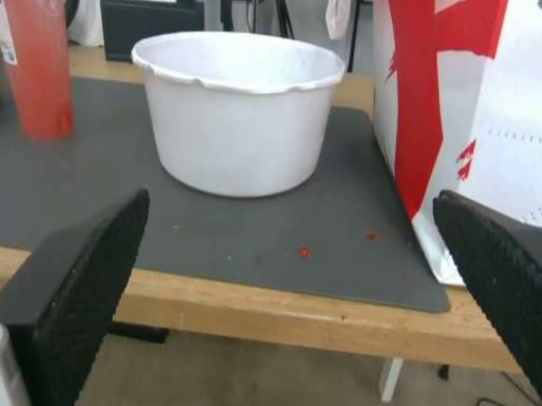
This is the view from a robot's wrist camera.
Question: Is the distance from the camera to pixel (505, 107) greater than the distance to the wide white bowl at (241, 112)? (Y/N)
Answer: N

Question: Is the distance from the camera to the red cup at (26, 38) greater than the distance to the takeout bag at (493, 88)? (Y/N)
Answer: Y

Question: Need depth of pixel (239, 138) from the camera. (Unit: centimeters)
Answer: about 30.3 cm

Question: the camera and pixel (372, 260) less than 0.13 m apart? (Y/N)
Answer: N

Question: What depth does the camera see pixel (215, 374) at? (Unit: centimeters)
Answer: about 115.5 cm

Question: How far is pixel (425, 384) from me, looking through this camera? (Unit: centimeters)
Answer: about 120.3 cm

